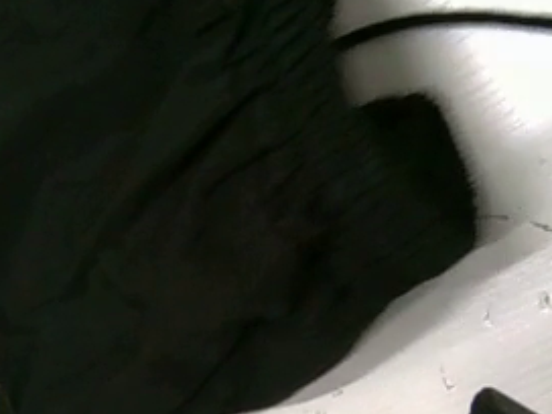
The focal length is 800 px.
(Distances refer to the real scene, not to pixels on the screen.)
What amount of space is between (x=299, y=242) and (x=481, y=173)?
7.5 cm

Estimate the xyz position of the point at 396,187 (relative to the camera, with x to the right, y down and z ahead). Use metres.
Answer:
(0.037, -0.005, 0.246)

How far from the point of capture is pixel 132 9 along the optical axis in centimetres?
28.9

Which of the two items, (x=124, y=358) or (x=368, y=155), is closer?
(x=368, y=155)

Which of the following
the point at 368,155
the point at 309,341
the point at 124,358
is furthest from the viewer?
the point at 124,358

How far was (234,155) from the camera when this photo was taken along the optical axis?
0.891 ft

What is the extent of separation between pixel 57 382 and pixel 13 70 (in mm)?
134

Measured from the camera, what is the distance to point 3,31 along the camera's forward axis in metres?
0.331

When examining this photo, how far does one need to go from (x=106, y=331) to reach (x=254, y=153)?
0.108 meters

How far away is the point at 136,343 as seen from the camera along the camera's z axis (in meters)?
0.318

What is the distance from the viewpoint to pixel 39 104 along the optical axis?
12.24 inches

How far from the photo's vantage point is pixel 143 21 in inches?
11.33

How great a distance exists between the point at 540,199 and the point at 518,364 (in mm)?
63

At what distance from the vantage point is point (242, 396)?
318 millimetres

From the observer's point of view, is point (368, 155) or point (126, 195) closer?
point (368, 155)

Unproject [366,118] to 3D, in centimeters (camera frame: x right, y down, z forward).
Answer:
(2.8, -2.7, 25.7)

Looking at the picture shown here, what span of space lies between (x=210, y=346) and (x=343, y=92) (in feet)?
0.361

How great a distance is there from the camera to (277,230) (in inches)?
10.44

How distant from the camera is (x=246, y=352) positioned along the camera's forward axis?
300 millimetres

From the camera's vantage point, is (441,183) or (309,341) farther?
(309,341)

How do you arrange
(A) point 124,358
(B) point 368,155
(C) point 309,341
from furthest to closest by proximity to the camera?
(A) point 124,358 > (C) point 309,341 > (B) point 368,155

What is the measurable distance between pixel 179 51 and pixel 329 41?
0.056m

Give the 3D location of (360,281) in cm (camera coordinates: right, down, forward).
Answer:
(2.8, 2.5, 26.9)
